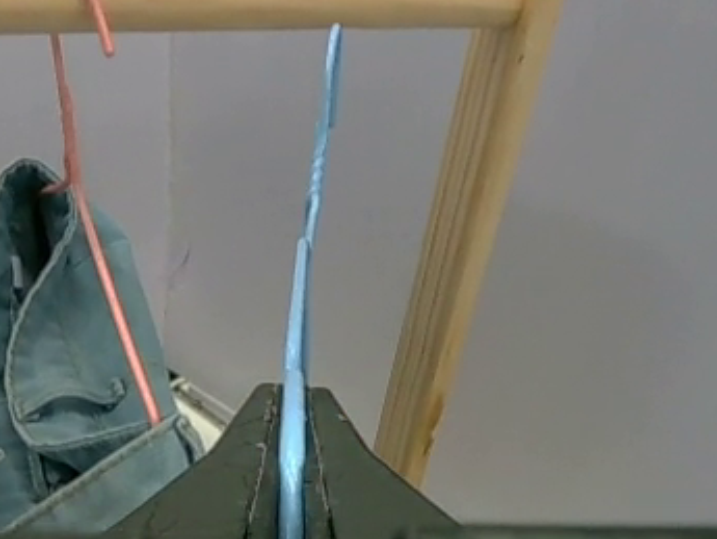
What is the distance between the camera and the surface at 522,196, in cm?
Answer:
Estimated at 63.1 centimetres.
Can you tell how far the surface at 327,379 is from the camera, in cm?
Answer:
Looks like 83.7 centimetres.
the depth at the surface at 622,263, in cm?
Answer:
The depth is 60.2 centimetres.
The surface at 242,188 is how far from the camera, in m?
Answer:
It's 0.815 metres away.
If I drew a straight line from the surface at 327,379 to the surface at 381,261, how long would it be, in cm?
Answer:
About 16.4 centimetres.
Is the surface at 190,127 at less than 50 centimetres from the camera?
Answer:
No.
